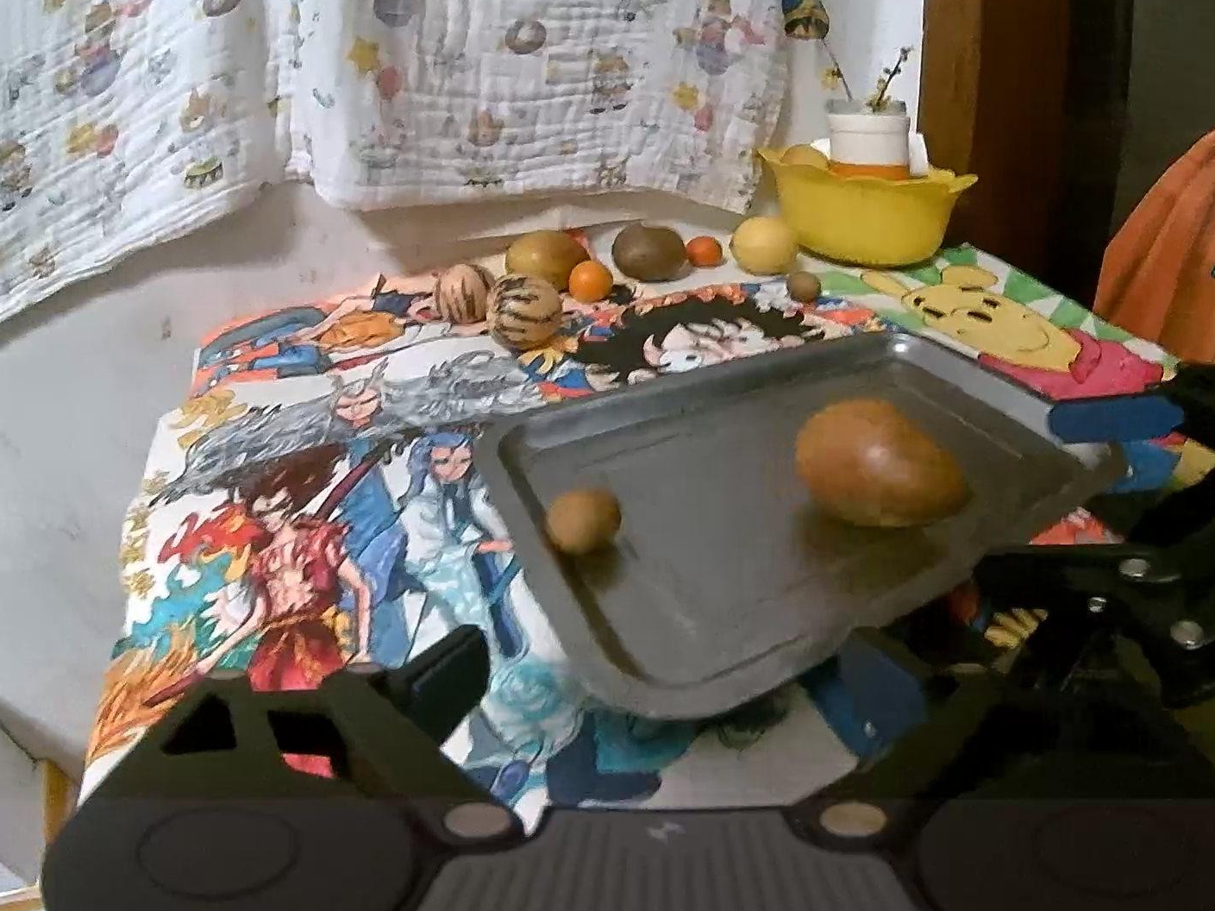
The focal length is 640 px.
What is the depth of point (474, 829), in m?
0.06
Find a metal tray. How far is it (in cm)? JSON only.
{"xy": [747, 624], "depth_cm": 23.1}
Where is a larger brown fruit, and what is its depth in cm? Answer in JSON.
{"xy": [878, 464], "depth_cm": 24.1}
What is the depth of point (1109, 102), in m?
0.55
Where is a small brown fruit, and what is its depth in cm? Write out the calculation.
Position in the image: (583, 520)
Edge pixels: (545, 523), (620, 523)
Span in the image = 620 − 545 = 75 px
Real span ≈ 3.0 cm
Distance = focal length × real span / span in the image = 640 × 3.0 / 75 = 25.6 cm
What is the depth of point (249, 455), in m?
0.30
